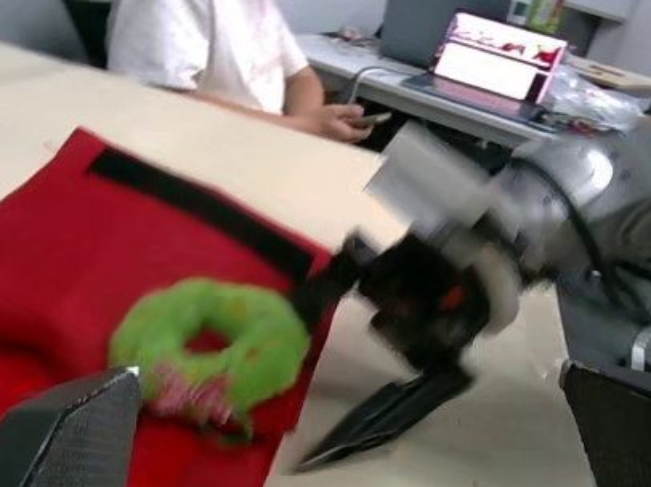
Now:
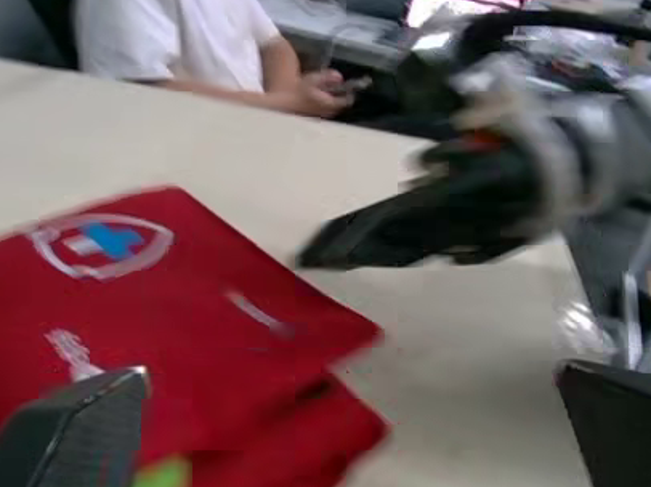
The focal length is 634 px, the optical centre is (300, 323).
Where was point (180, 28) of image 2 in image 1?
[211, 45]
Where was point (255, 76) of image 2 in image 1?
[277, 99]
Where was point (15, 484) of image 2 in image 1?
on the gripper
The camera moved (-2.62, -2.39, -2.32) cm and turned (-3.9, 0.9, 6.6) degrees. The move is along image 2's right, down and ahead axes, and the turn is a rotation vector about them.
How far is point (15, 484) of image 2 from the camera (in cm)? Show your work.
Same point in image 1: it moves with the camera, so can't triangulate
Depth ≈ 6.4 cm
